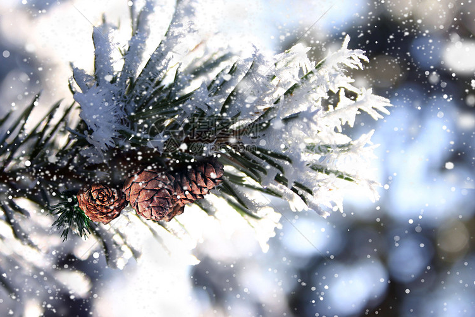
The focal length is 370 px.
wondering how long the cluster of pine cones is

6.6 cm

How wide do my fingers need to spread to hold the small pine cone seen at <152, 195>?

2.3 cm

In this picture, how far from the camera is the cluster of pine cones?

16.6 cm

